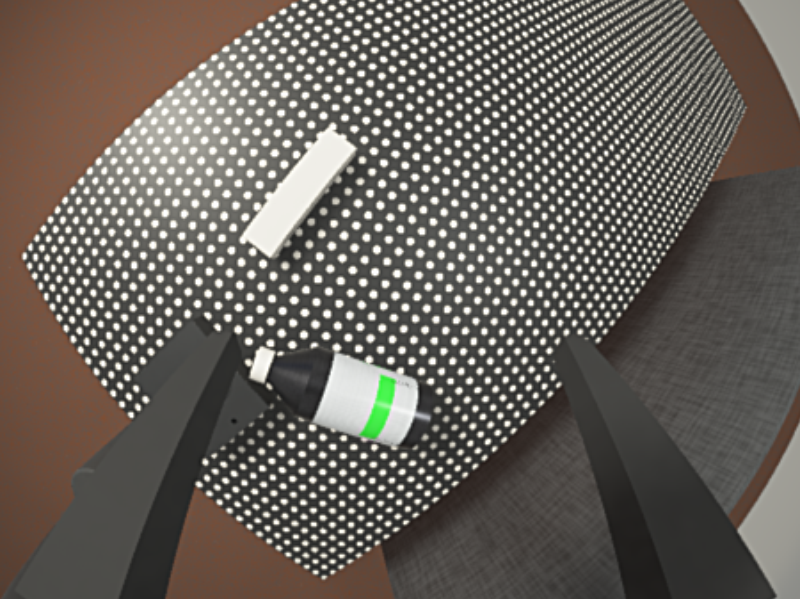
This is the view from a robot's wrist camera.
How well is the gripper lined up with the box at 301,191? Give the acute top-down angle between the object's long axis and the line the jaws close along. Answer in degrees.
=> approximately 54°
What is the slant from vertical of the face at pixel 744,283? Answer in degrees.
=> approximately 0°
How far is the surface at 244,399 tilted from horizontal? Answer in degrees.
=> approximately 1°
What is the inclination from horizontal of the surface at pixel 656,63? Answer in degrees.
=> approximately 0°
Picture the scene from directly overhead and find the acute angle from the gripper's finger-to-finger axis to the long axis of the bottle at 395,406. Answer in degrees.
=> approximately 21°
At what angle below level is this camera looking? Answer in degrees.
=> approximately 78°
